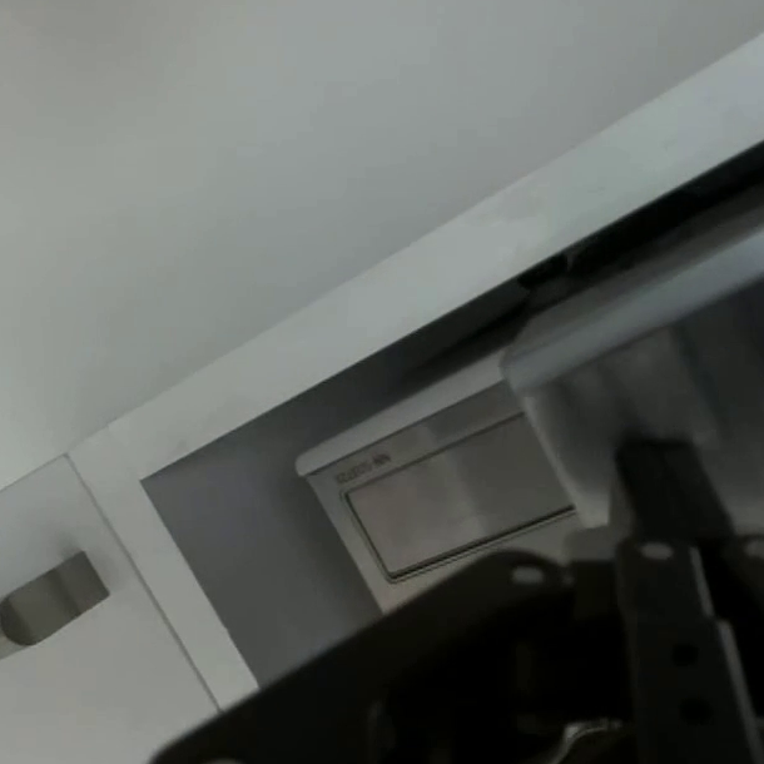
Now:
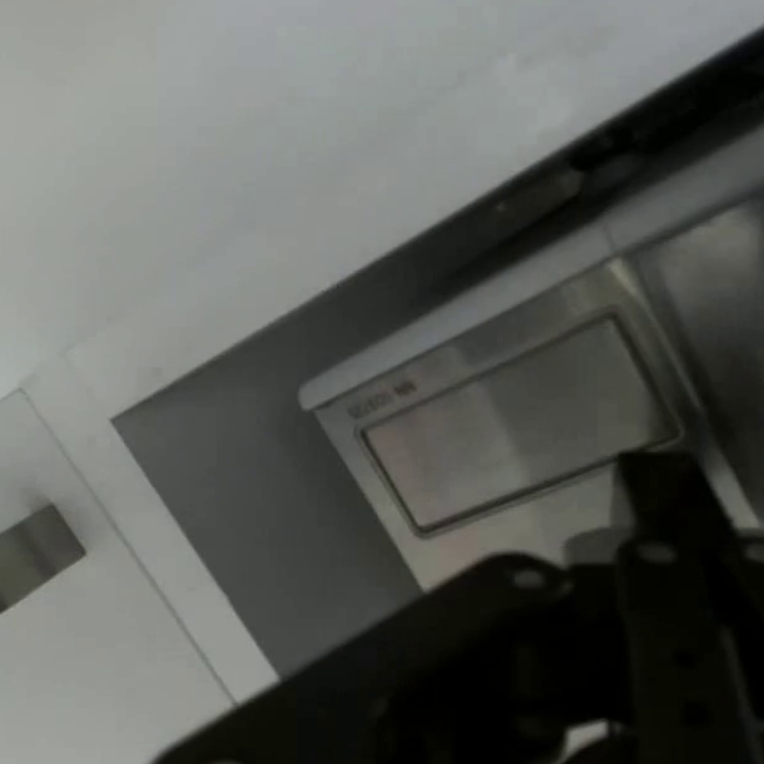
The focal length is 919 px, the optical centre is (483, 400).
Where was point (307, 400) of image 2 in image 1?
[302, 468]
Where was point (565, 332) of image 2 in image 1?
[508, 417]
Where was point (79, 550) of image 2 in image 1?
[103, 592]
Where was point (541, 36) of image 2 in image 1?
[489, 203]
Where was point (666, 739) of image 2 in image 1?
on the gripper
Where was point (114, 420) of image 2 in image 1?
[143, 481]
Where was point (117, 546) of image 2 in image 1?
[136, 588]
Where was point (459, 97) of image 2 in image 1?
[428, 242]
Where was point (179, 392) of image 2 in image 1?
[196, 460]
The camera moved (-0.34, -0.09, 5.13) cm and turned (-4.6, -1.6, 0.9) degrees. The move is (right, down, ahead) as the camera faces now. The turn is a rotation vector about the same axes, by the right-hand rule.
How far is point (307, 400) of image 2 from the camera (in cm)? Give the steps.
In image 1: (302, 468)
Lens distortion: small
Without the rotation = (302, 468) rotated by (4.6, 1.6, -0.9) degrees = (330, 397)
Shift in x = 330 - 307 = 23 px
Pixels from centre = 330 - 483 = -153 px
Depth = (focal length * move right - pixels from centre * move ahead) / shift = (919 * (-0.34) - (-153) * 5.13) / 23 = (-312.46 - (-784.89)) / 23 = 472.43 / 23 = 20.5 cm
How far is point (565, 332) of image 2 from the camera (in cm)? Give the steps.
In image 1: (508, 417)
Lens distortion: small
Without the rotation = (508, 417) rotated by (4.6, 1.6, -0.9) degrees = (533, 343)
Shift in x = 533 - 565 = -32 px
Pixels from centre = 533 - 483 = 50 px
Depth = (focal length * move right - pixels from centre * move ahead) / shift = (919 * (-0.34) - 50 * 5.13) / (-32) = (-312.46 - 256.5) / (-32) = -568.96 / (-32) = 17.8 cm
